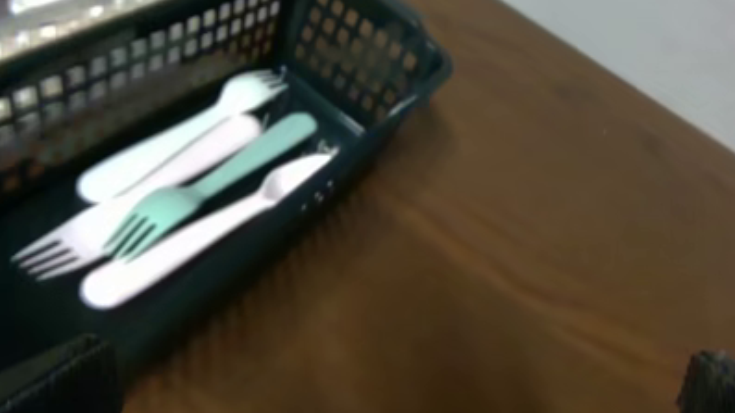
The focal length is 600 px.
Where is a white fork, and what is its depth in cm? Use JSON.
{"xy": [69, 247], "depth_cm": 28.5}
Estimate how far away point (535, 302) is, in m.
0.385
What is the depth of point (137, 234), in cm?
29.3
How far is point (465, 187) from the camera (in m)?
0.429
